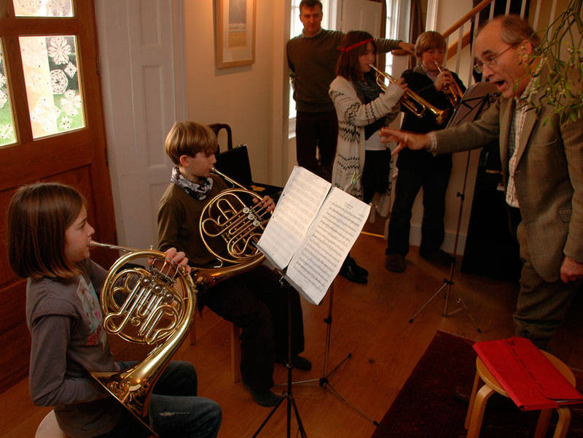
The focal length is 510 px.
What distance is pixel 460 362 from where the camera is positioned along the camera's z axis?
96.3 inches

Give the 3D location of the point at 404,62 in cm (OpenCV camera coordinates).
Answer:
(100, -138, 448)

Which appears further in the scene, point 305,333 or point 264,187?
point 264,187

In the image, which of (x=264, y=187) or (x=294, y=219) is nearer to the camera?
(x=294, y=219)

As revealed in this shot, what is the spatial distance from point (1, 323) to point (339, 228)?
1.84 metres

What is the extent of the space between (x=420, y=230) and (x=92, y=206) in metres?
2.20

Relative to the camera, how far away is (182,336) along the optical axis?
4.58ft

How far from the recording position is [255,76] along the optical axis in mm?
3879

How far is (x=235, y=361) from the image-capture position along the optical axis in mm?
2281

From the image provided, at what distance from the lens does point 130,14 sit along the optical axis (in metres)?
2.63

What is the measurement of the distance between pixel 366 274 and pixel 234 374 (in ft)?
4.15

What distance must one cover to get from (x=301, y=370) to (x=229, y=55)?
7.20 ft

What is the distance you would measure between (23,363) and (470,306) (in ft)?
7.75

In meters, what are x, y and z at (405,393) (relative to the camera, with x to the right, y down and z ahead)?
(0.50, 0.77, 2.23)

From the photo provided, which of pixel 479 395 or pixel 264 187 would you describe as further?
pixel 264 187

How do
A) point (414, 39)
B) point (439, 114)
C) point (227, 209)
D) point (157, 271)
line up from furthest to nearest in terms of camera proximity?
1. point (414, 39)
2. point (439, 114)
3. point (227, 209)
4. point (157, 271)

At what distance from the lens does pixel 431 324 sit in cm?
277

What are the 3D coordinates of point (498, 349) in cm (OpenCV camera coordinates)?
(73, 46, 179)

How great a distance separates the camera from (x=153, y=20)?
2742mm

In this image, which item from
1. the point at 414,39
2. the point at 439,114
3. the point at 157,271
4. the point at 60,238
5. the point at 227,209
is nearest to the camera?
the point at 60,238

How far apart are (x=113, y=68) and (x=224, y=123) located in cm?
111

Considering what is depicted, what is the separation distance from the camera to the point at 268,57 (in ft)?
13.1

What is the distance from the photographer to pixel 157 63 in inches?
110
